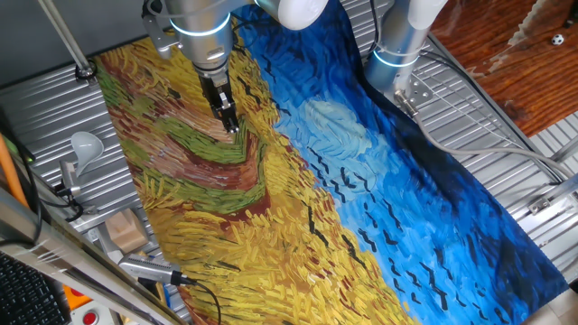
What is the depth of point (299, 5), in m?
0.614
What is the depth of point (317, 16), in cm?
66.6
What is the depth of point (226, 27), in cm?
71.7
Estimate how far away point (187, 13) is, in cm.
63.8
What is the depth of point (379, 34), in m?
1.043
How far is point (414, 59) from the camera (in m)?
1.076
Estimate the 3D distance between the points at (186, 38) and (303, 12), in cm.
20.8
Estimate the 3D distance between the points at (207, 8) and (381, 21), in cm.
53.9
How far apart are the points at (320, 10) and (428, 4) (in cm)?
35.8
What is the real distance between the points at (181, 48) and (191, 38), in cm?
4.0
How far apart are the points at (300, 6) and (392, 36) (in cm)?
46.1
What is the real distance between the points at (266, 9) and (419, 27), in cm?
46.7
